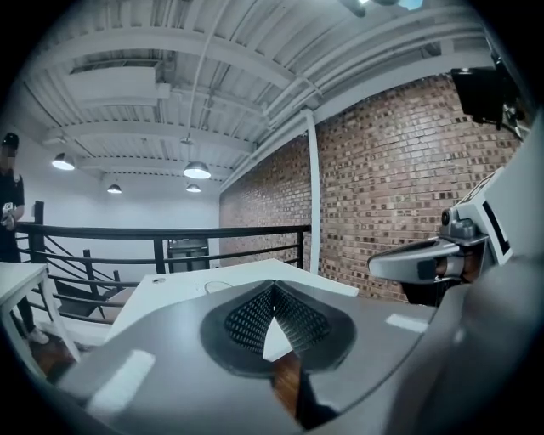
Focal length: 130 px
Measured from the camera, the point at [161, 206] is 4.19 m away.
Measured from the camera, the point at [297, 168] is 1.83 m away.
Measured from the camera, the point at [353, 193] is 1.17 m away.
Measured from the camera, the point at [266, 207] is 2.51 m away.
